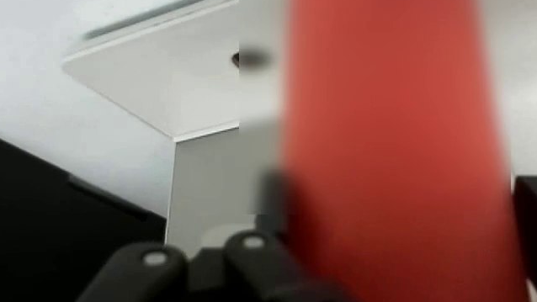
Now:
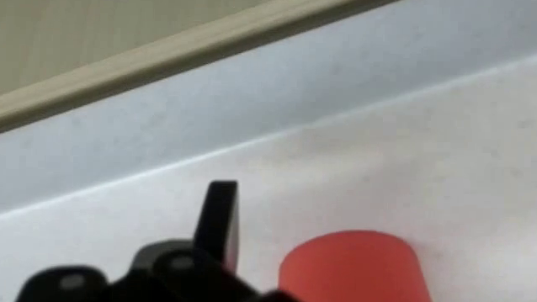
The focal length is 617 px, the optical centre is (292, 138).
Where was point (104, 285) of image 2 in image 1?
on the gripper
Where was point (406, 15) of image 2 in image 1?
out of view
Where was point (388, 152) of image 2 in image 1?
out of view
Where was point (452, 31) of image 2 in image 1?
out of view
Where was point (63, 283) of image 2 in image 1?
on the gripper
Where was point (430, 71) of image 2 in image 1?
out of view
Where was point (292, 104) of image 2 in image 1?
out of view
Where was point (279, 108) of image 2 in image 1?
out of view
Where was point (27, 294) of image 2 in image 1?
on the gripper
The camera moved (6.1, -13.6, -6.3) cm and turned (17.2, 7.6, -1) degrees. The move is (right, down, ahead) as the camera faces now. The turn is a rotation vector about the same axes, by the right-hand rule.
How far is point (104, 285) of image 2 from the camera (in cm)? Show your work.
Match in image 1: it moves with the camera, so can't triangulate
Depth by eye ≈ 10.8 cm
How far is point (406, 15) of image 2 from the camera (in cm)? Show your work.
Match in image 1: out of view, so can't triangulate
Depth by eye ≈ 17.8 cm
